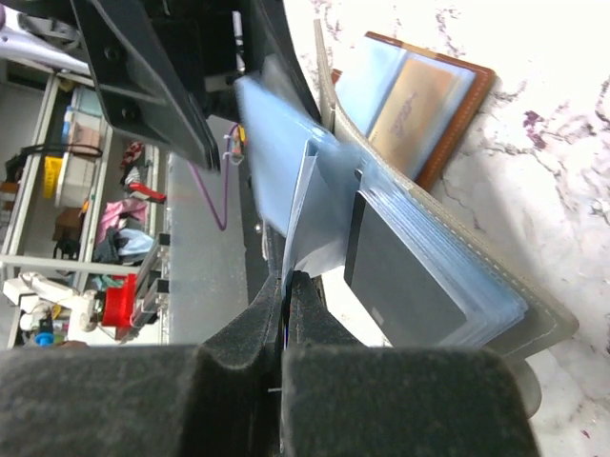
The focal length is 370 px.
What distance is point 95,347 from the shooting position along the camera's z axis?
34 millimetres

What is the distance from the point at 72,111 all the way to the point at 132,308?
195.5cm

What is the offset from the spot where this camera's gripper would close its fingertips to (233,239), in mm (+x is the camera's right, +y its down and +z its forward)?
(-103, -8, 394)

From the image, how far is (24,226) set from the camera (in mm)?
1874

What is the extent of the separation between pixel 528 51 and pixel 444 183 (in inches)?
3.41

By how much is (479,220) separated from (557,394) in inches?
3.82

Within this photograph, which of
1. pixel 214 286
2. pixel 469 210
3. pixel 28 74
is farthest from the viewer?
pixel 28 74

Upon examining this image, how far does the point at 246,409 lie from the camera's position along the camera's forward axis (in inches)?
2.08

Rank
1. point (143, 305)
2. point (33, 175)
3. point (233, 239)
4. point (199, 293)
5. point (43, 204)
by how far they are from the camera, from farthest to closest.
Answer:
1. point (43, 204)
2. point (33, 175)
3. point (143, 305)
4. point (199, 293)
5. point (233, 239)

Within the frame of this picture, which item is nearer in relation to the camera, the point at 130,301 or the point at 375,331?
the point at 375,331

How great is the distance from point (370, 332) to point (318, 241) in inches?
6.31

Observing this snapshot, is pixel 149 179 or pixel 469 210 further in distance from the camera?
pixel 149 179

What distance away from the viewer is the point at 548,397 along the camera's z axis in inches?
6.94

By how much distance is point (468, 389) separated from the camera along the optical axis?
31 mm

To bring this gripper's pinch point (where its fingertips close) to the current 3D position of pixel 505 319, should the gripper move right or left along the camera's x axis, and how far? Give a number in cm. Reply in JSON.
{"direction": "right", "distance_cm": 6.1}

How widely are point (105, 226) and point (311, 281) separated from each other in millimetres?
2296

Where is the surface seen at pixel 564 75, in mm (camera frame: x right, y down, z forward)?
(133, -81, 191)

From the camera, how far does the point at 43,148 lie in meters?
2.099

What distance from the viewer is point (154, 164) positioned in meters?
2.464

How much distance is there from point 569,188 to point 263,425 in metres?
0.189

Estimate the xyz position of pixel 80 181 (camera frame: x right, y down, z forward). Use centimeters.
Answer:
(-130.5, -28.6, 212.3)

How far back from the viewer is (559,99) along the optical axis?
19.2 cm

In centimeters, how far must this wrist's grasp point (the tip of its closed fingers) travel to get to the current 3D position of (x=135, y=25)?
13.1

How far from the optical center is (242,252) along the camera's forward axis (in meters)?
0.505

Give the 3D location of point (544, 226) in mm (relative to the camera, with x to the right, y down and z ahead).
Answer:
(121, -3, 189)

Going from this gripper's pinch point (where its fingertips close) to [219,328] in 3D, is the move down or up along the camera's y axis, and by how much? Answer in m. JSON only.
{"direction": "down", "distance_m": 0.121}

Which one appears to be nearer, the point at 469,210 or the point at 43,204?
the point at 469,210
